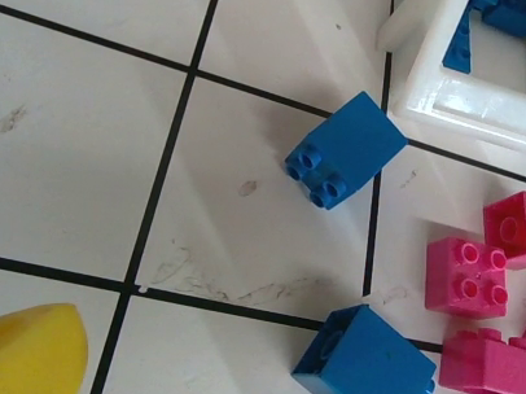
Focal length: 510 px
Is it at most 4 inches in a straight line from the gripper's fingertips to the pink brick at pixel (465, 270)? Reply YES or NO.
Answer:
NO.
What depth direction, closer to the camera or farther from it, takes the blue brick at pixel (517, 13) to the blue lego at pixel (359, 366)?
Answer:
Closer.
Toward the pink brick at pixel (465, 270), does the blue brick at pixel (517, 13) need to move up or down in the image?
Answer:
Down.
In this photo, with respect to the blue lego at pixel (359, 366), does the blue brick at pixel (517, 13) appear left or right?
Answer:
Right.
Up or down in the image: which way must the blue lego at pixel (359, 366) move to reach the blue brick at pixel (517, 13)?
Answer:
Up.
